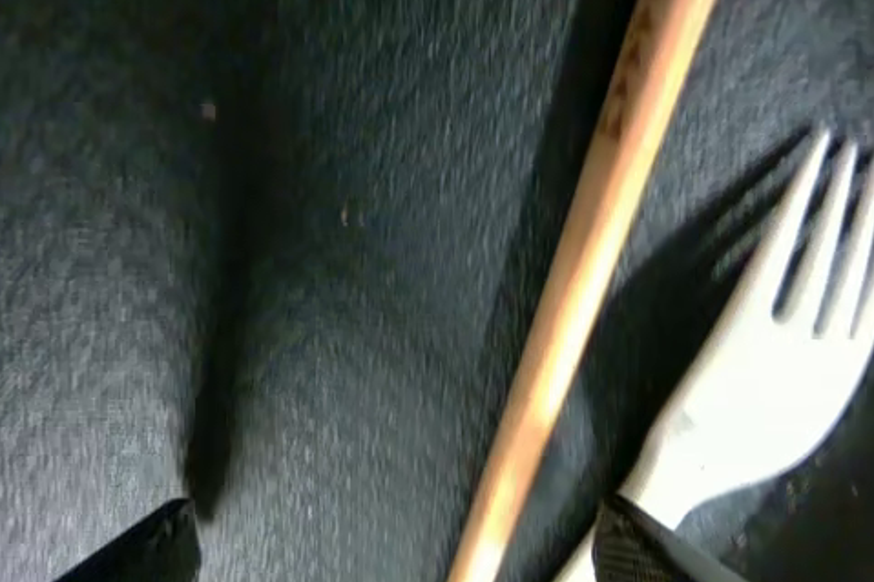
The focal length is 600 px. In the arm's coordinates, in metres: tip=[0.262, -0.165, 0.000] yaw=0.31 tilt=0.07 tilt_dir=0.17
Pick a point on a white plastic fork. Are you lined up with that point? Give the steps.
White plastic fork: at (750, 415)
Where the gripper would land: (392, 495)
Error right in the picture: about 0.051 m
Error up in the picture: about 0.022 m
Picture right, in the arm's axes = (cos(yaw), sin(yaw)) = (cos(0.31), sin(0.31)) = (0.952, 0.305)
Picture up, in the arm's axes = (-sin(yaw), cos(yaw)) = (-0.305, 0.952)
Move = error right * picture right + error up * picture up = 0.051 * (0.952, 0.305) + 0.022 * (-0.305, 0.952) = (0.042, 0.036) m
New position = tip + move = (0.262, -0.165) + (0.042, 0.036) = (0.304, -0.129) m
Length of the move = sqrt(0.042^2 + 0.036^2) = 0.055 m
Lined up (within 0.02 m)? 0.055 >= 0.02, so no
